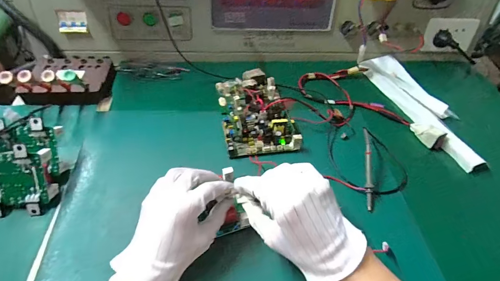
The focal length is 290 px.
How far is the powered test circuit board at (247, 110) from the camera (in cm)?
53.0
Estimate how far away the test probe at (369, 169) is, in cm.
44.4
